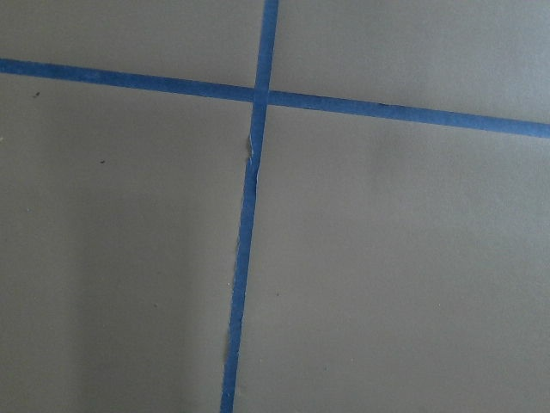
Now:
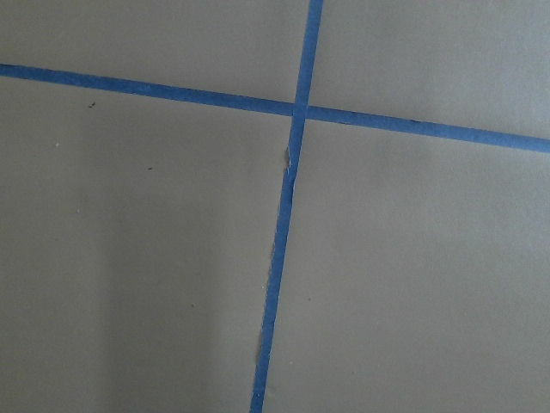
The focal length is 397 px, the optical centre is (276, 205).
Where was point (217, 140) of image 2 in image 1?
[174, 130]
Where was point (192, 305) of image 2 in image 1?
[155, 305]
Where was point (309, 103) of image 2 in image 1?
[271, 88]
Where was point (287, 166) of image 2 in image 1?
[249, 156]
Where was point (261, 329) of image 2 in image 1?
[228, 328]
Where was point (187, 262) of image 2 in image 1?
[147, 260]
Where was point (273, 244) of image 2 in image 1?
[238, 239]
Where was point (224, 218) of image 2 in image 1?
[185, 212]
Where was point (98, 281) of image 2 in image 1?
[53, 283]
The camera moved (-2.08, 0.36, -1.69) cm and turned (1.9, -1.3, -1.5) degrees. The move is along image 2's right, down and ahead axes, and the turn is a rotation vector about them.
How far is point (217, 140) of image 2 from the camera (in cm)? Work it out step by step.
Match in image 1: (174, 130)
Lens distortion: small
Corrected for the turn = (174, 130) rotated by (-1.9, 1.3, 1.5) degrees = (186, 141)
Parallax in x = 186 - 217 = -31 px
Pixels from centre = 186 - 276 = -90 px
Depth = (focal length × move right - pixels from centre × move ahead) / parallax = (397 × (-2.08) - (-90) × (-1.69)) / (-31) = (-825.76 - 152.1) / (-31) = -977.86 / (-31) = 31.5 cm
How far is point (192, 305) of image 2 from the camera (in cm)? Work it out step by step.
Match in image 1: (155, 305)
Lens distortion: small
Corrected for the turn = (155, 305) rotated by (-1.9, 1.3, 1.5) degrees = (161, 315)
Parallax in x = 161 - 192 = -31 px
Pixels from centre = 161 - 276 = -115 px
Depth = (focal length × move right - pixels from centre × move ahead) / parallax = (397 × (-2.08) - (-115) × (-1.69)) / (-31) = (-825.76 - 194.35) / (-31) = -1020.11 / (-31) = 32.9 cm
